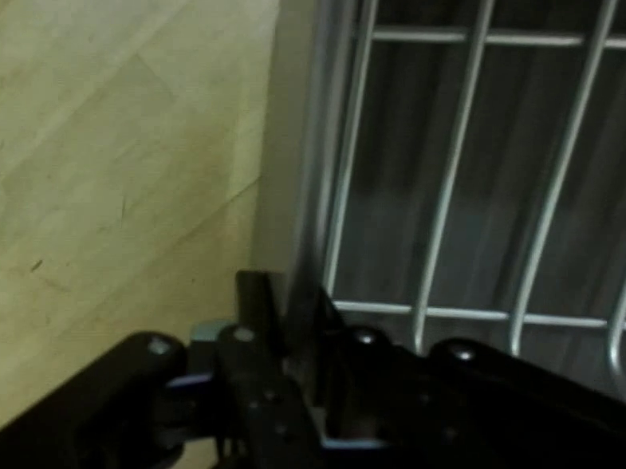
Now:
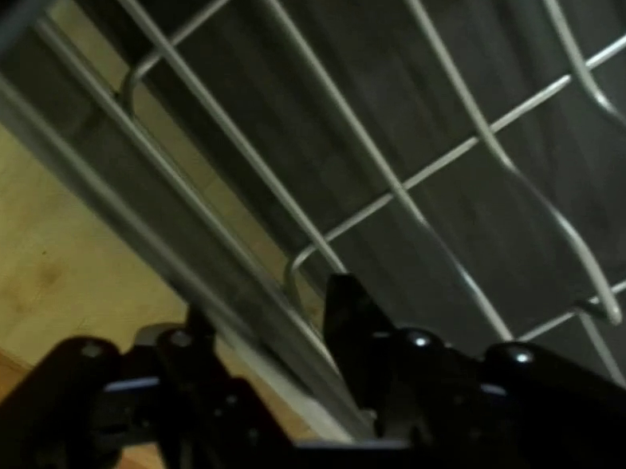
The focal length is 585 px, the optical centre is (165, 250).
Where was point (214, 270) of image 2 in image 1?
moved
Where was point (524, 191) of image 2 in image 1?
out of view
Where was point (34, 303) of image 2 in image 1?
hidden
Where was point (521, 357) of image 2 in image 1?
on the gripper
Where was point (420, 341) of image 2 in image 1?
on the gripper
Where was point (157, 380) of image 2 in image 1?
on the gripper
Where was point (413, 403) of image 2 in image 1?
on the gripper
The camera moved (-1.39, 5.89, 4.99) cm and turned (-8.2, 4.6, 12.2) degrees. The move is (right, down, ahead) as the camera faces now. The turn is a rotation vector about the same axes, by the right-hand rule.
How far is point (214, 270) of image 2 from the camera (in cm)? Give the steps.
Match in image 1: it moved, so can't triangulate
Estimated depth ≈ 15.1 cm
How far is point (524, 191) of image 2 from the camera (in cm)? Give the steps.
Match in image 1: out of view, so can't triangulate
Estimated depth ≈ 21.2 cm
